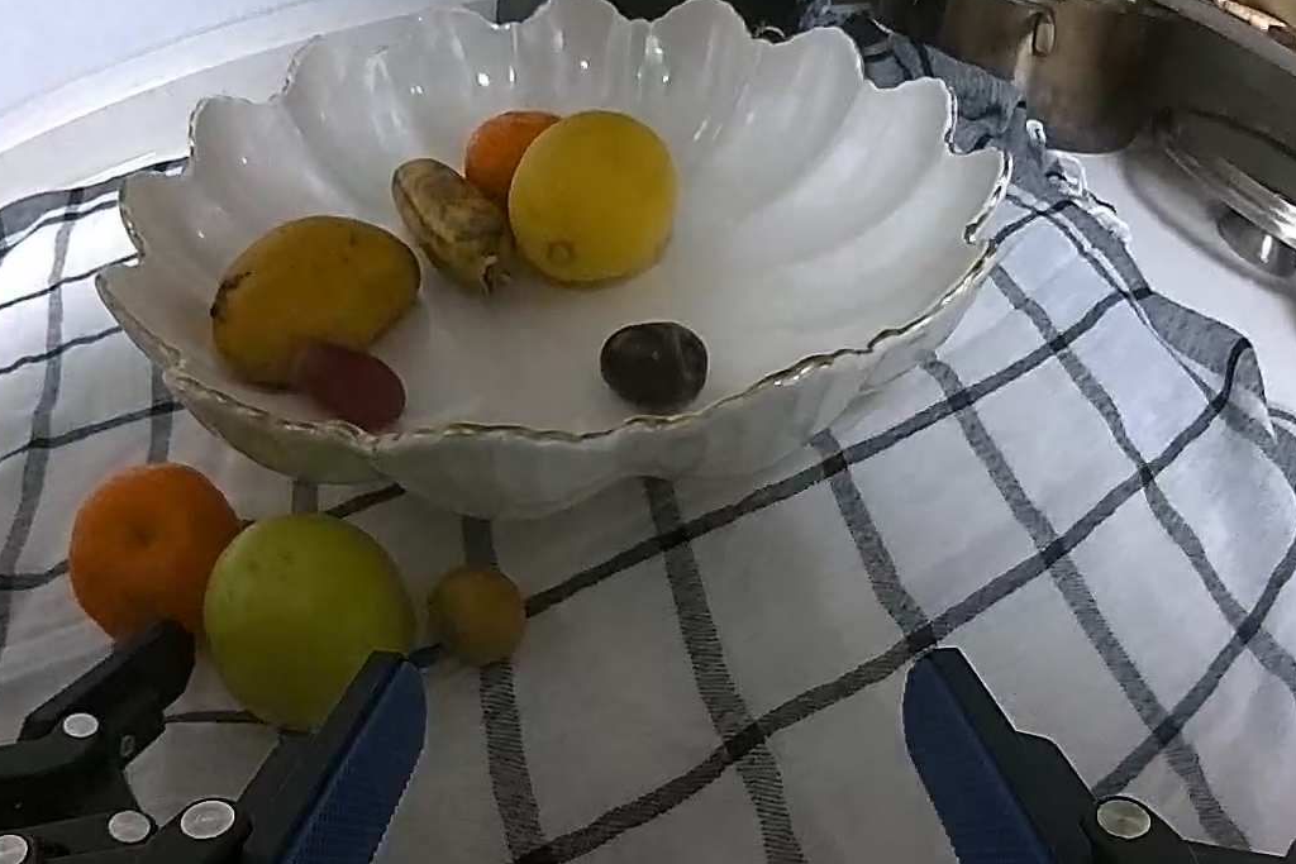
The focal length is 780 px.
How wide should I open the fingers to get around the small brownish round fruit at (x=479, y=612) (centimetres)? about 2.2 centimetres
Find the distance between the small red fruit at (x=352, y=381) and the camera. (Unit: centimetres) about 19.9 centimetres
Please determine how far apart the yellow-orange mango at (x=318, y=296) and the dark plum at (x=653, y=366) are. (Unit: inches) about 3.9 inches
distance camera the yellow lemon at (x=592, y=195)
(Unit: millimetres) about 233 millimetres
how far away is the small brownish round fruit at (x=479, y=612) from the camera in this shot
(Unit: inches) about 6.5 inches
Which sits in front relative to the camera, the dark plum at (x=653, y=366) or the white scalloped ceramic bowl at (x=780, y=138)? the dark plum
